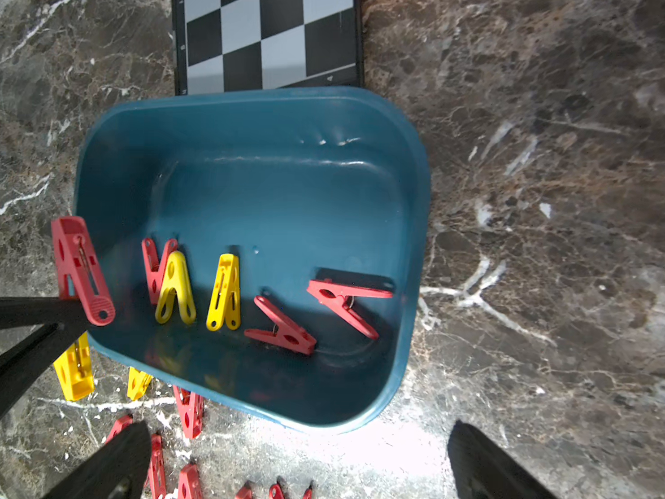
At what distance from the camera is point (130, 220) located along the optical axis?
0.244 metres

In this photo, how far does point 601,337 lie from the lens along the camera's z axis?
0.593ft

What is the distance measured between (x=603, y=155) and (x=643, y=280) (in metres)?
0.064

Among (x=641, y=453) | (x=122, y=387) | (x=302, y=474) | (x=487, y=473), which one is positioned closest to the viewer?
(x=487, y=473)

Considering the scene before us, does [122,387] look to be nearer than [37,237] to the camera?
Yes

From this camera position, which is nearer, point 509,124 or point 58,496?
point 58,496

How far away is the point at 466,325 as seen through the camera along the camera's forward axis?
0.650 feet

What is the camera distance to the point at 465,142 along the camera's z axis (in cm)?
20.1

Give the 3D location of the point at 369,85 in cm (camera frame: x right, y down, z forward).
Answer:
(2.4, -10.5, 21.8)

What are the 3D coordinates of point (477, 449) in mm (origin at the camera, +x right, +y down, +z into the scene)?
(38, 50, 84)

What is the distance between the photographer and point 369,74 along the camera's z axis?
218 mm

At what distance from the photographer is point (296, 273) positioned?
22.5 cm

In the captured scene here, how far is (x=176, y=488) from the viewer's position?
10.05 inches

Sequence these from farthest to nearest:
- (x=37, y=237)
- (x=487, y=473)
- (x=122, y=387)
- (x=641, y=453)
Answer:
(x=37, y=237), (x=122, y=387), (x=641, y=453), (x=487, y=473)

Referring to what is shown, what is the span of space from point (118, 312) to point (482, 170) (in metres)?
0.285

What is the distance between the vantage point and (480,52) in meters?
0.201

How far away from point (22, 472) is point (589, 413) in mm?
566

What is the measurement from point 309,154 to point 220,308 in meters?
0.127

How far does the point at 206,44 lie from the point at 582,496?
0.357 meters

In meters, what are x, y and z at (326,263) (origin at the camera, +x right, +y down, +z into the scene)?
(-0.006, 0.010, 0.220)

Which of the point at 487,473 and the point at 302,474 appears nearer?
the point at 487,473

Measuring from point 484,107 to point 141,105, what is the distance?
0.710ft

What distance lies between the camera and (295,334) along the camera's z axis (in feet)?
0.694
